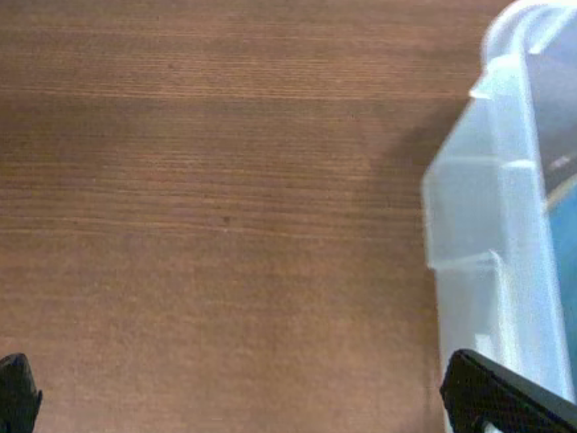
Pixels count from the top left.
1. Tell me how far the end effector's fingertips are from the container at (568, 103).
23.6 centimeters
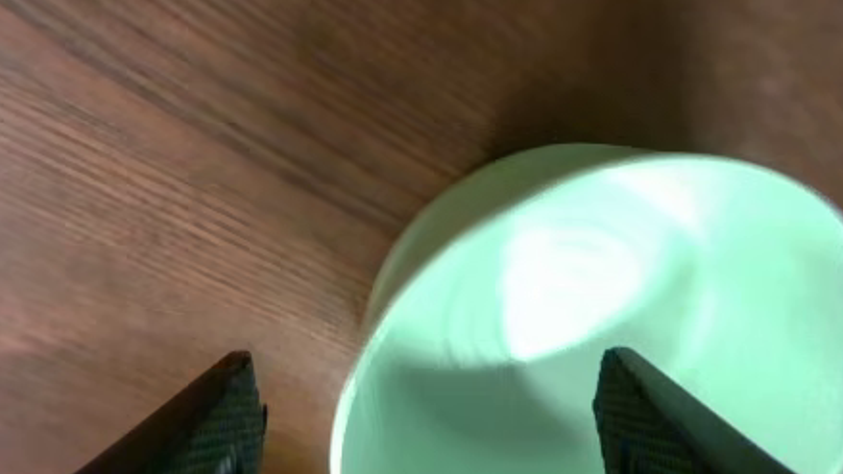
2. Tell me how far the end effector's fingertips are from the green bowl at (594, 248).
7.8 centimeters
